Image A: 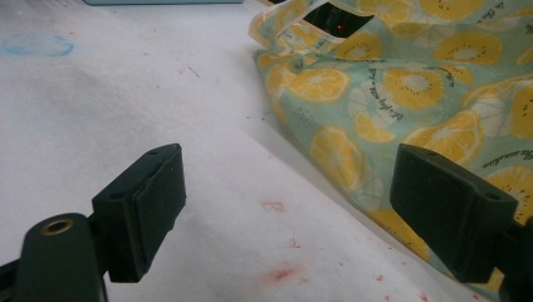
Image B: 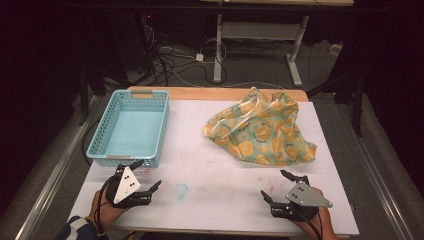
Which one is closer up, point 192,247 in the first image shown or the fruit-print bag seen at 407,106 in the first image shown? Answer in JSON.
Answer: {"value": "point 192,247 in the first image shown"}
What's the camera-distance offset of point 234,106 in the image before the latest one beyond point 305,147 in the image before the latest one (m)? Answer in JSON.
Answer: {"value_m": 0.035}
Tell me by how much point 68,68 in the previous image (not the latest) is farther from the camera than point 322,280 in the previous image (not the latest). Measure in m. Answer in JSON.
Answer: {"value_m": 0.075}
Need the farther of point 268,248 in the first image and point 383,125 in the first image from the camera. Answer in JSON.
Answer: {"value": "point 383,125 in the first image"}
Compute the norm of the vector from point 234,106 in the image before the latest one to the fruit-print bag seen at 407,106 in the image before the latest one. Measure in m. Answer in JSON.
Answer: {"value_m": 0.142}
